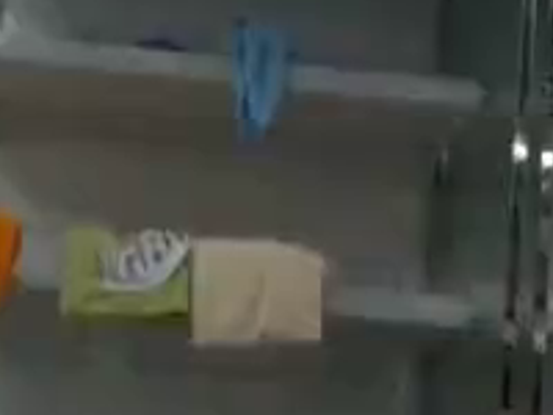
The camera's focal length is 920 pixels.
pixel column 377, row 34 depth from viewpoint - 6.0 feet
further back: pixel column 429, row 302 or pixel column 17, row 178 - pixel column 17, row 178
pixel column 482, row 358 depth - 4.4 feet
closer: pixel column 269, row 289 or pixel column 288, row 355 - pixel column 269, row 289
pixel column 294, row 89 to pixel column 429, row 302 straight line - 1.3 feet
